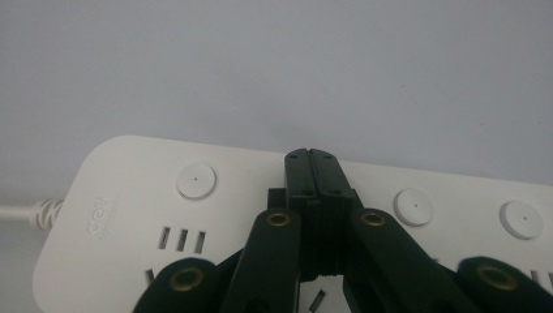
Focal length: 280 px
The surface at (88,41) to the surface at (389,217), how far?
19.8 cm

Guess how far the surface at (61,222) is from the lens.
9.8 cm

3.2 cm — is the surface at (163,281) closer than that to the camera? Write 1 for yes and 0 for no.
0

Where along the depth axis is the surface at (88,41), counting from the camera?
17.4 cm

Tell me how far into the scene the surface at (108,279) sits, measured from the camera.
9.0 cm

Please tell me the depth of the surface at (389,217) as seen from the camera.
7.2 cm

